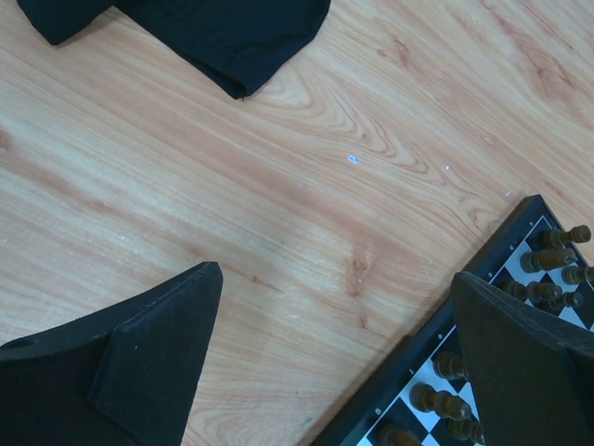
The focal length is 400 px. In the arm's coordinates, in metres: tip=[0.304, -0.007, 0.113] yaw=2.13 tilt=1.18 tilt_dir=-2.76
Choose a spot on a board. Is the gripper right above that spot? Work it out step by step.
Board: at (377, 408)
Where the gripper would land: (268, 298)
Offset right in the image ≈ 0.066 m
Offset up in the image ≈ -0.062 m
Image right, in the arm's axes = (cos(yaw), sin(yaw)) = (cos(2.13), sin(2.13)) = (-0.531, 0.848)
Image up, in the arm's axes = (-sin(yaw), cos(yaw)) = (-0.848, -0.531)
Move = offset right * image right + offset up * image up = 0.066 * (-0.531, 0.848) + (-0.062) * (-0.848, -0.531) = (0.018, 0.089) m
Target = tip + move = (0.304, -0.007) + (0.018, 0.089) = (0.322, 0.082) m
Distance to move = sqrt(0.018^2 + 0.089^2) = 0.091 m
Lined up (within 0.02 m)? 0.091 >= 0.02, so no
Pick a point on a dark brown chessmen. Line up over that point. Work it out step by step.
Dark brown chessmen: at (549, 259)
Where the gripper would land: (268, 298)
Offset right in the image ≈ 0.197 m
Offset up in the image ≈ 0.035 m
Image right, in the arm's axes = (cos(yaw), sin(yaw)) = (cos(2.13), sin(2.13)) = (-0.531, 0.848)
Image up, in the arm's axes = (-sin(yaw), cos(yaw)) = (-0.848, -0.531)
Move = offset right * image right + offset up * image up = 0.197 * (-0.531, 0.848) + 0.035 * (-0.848, -0.531) = (-0.134, 0.148) m
Target = tip + move = (0.304, -0.007) + (-0.134, 0.148) = (0.170, 0.141) m
Distance to move = sqrt((-0.134)^2 + 0.148^2) = 0.200 m
Lined up before moving (within 0.02 m)? 0.200 >= 0.02, so no
